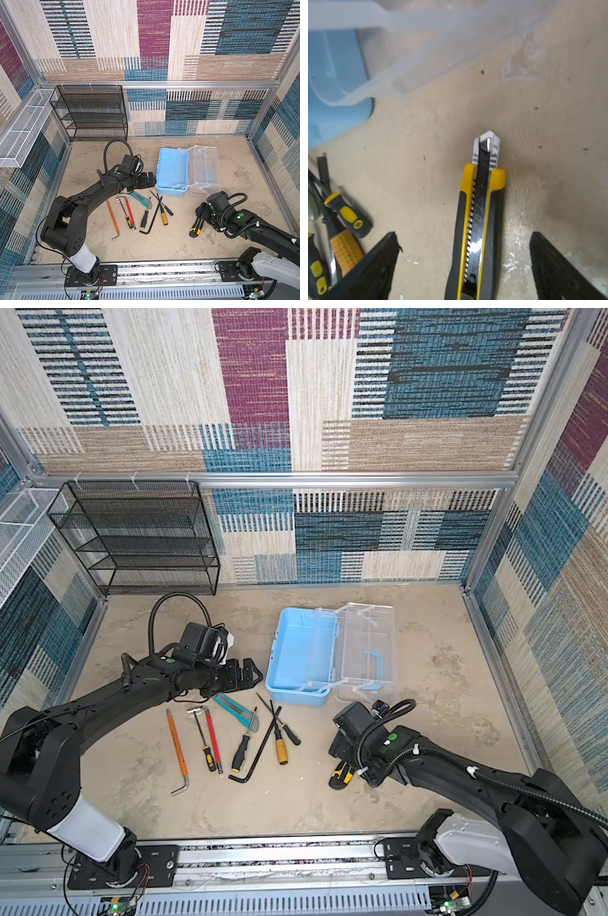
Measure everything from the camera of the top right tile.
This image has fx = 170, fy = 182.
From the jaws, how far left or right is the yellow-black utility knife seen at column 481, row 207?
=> The side-to-side move that centers the gripper on the yellow-black utility knife seen at column 481, row 207 is 0.5 in right.
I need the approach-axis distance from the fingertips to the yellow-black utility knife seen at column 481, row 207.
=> For the fingertips to be even with the yellow-black utility knife seen at column 481, row 207, the arm must advance 1.1 in.
